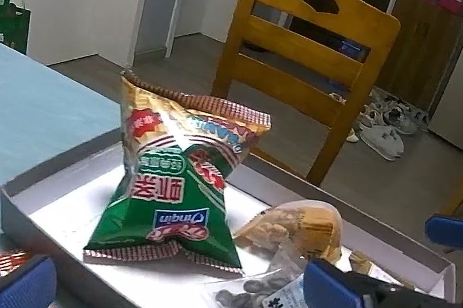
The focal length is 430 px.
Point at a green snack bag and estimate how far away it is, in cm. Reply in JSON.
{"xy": [182, 141], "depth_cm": 30.4}
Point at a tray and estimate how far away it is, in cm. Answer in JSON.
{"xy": [52, 205], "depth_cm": 33.6}
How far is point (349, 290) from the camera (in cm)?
10.4
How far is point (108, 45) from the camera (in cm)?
283.5
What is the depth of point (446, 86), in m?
3.191
